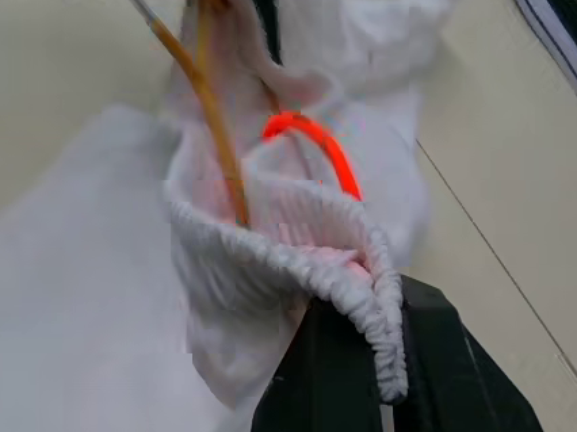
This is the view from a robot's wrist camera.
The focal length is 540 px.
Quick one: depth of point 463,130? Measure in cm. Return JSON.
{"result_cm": 41.0}

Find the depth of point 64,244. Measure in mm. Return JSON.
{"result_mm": 260}

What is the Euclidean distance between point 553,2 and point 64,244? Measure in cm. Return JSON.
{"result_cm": 49.4}

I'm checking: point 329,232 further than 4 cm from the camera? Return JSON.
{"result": true}

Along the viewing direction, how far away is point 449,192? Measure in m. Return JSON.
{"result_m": 0.367}

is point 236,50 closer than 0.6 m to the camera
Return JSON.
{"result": true}

